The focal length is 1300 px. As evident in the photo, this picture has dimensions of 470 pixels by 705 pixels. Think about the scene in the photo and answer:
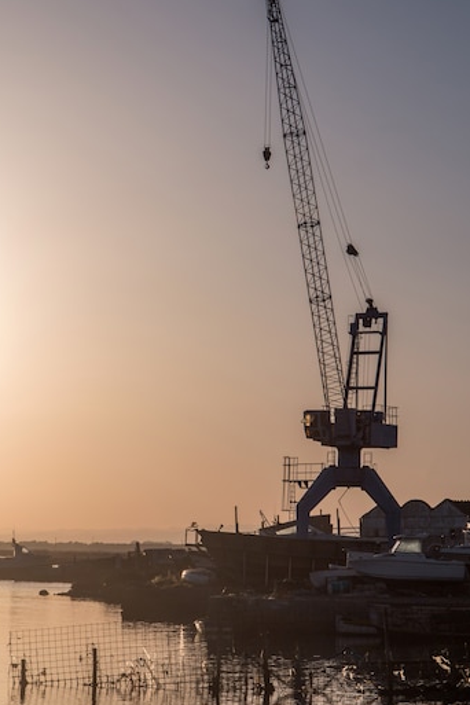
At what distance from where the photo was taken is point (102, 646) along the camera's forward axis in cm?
7186

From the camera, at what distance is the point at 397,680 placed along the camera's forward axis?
50208 mm

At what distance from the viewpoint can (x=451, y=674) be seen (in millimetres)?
49798

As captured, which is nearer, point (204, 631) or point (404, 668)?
point (404, 668)

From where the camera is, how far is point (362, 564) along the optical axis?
75.0 meters

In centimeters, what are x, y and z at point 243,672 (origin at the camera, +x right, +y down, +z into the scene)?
(39, 1396, 5697)

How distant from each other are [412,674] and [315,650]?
13.2m

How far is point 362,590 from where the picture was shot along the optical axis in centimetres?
7436

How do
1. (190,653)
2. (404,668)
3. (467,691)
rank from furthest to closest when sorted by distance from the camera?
(190,653) > (404,668) > (467,691)

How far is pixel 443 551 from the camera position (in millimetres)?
73519

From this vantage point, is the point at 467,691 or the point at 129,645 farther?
the point at 129,645

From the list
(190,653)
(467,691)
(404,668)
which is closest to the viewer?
(467,691)

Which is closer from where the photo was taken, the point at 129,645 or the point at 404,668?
the point at 404,668

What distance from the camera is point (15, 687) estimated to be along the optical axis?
54269 mm

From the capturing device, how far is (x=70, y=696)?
5009cm

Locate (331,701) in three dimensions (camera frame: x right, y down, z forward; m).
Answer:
(3.51, 12.64, 47.28)

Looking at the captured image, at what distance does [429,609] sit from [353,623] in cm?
532

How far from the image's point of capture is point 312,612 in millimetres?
72480

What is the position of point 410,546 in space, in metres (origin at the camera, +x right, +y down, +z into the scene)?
(10.04, 11.11, 74.67)

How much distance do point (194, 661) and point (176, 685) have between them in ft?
29.6

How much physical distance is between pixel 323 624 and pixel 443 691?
27407 mm

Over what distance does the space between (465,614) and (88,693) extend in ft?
75.4

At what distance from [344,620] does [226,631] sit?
7047 mm
